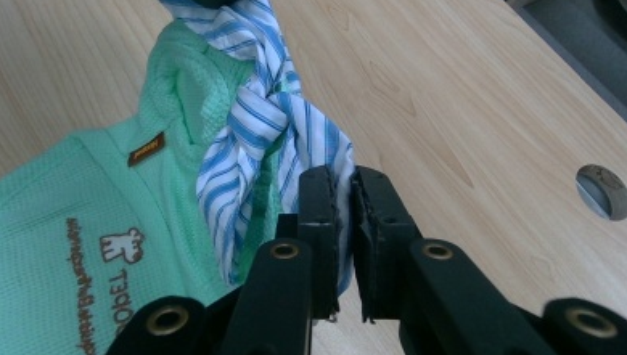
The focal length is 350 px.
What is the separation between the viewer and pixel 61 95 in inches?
9.29

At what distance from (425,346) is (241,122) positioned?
0.070 metres

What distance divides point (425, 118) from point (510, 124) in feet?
0.257

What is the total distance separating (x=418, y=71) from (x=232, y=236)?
0.260 metres

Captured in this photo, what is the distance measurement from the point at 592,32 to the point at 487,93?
138.6 centimetres

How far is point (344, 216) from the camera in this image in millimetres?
91

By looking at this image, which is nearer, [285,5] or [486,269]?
[486,269]

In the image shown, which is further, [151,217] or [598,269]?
[598,269]

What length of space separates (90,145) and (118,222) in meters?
0.058

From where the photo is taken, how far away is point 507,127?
0.971 ft

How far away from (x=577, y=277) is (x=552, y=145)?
0.110 meters

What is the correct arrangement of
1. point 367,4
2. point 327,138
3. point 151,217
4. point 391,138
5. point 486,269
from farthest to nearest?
point 367,4 > point 391,138 > point 486,269 > point 151,217 > point 327,138

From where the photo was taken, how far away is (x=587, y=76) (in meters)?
1.178

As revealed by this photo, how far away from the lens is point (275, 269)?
0.209 feet

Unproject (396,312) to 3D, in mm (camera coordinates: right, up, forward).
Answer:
(18, -30, 77)

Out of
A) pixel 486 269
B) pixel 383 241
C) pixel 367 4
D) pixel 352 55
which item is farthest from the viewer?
pixel 367 4

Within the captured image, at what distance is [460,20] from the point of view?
1.117 ft

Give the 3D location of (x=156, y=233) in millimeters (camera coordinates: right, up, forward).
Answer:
(-94, -34, 209)

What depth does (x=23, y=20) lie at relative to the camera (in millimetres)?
254

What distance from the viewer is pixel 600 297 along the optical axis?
0.248 meters

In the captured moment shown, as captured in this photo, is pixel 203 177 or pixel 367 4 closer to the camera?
pixel 203 177

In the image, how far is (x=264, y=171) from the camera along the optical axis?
10.6cm

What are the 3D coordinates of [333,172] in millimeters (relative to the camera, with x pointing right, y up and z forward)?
(5, 1, 93)
